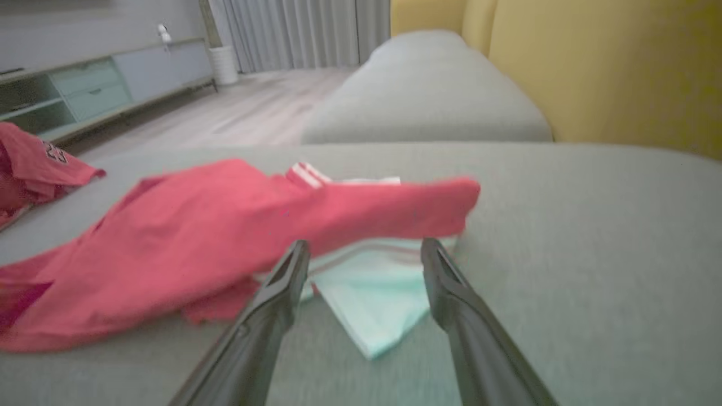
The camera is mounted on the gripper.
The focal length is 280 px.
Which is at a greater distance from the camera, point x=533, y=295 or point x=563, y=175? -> point x=563, y=175
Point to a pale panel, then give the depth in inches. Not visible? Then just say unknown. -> x=371, y=304, 7 inches
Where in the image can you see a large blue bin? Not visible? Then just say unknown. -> unknown
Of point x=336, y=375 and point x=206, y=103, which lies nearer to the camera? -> point x=336, y=375
